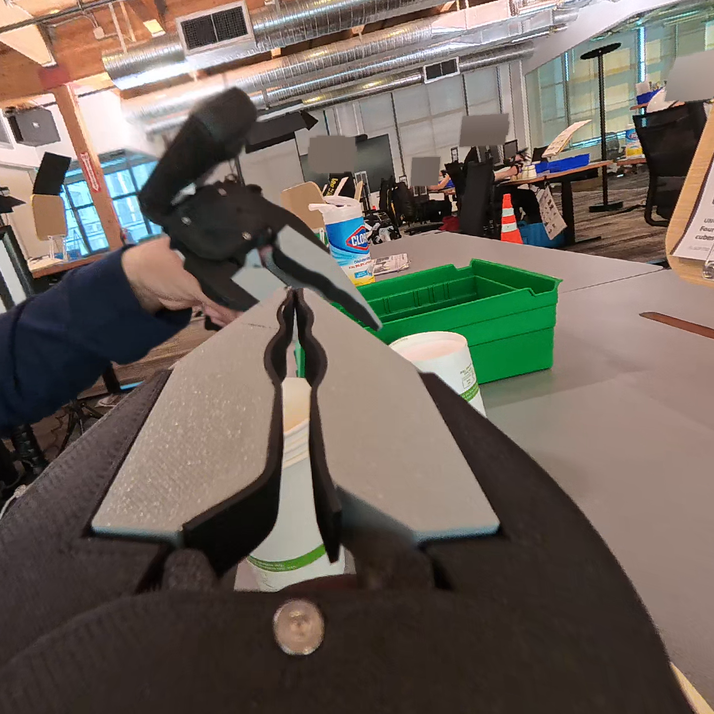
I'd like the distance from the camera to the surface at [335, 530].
0.078 m

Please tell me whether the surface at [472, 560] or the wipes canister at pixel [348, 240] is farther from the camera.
The wipes canister at pixel [348, 240]

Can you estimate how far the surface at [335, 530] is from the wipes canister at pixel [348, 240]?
0.860 m

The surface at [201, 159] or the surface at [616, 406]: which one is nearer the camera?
The surface at [201, 159]

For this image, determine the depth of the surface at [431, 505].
0.071 m

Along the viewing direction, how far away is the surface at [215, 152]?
0.219 m

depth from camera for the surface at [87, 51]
3.934 m

